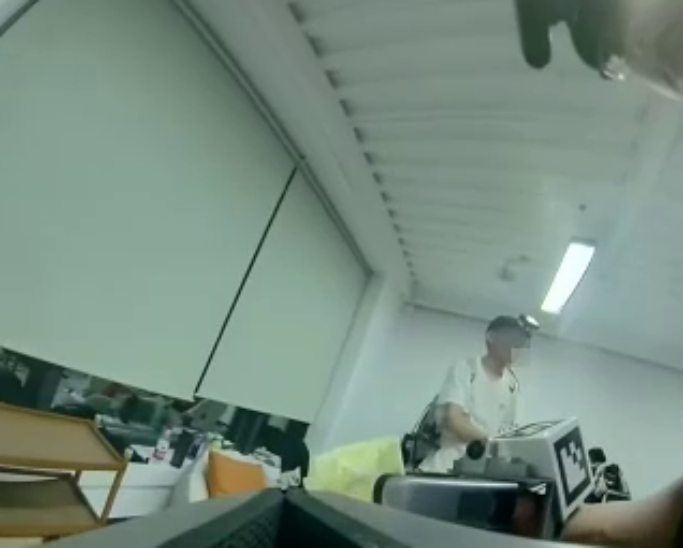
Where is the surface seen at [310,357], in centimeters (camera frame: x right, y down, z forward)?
(-26.5, 74.3, 281.4)

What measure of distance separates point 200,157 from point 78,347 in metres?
1.119

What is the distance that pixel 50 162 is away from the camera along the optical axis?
935 millimetres

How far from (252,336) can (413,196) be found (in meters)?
1.790

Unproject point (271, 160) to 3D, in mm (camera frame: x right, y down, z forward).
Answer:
(-433, -754, 2078)

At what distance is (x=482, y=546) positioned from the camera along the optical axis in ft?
0.210

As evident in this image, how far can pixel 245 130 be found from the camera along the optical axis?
1.854 meters

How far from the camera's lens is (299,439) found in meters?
2.690

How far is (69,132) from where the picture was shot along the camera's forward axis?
3.238ft

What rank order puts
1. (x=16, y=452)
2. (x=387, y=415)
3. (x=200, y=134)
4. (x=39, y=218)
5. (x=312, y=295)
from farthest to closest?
(x=387, y=415)
(x=312, y=295)
(x=200, y=134)
(x=39, y=218)
(x=16, y=452)

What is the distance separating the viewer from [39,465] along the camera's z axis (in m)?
0.451

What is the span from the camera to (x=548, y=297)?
2.665 m

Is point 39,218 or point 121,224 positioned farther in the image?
point 121,224

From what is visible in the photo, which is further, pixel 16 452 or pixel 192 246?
pixel 192 246

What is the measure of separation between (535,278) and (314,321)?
220.5 cm

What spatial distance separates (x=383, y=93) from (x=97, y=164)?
1722mm

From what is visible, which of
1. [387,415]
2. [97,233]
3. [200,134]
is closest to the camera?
[97,233]

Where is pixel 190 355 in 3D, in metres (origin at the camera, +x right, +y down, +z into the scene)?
(-0.837, 0.442, 1.627)

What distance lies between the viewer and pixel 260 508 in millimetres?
80

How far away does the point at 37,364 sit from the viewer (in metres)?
1.036

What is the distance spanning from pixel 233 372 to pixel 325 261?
128.9 centimetres

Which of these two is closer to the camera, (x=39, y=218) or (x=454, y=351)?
(x=39, y=218)

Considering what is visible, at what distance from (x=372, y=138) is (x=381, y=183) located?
0.484 m
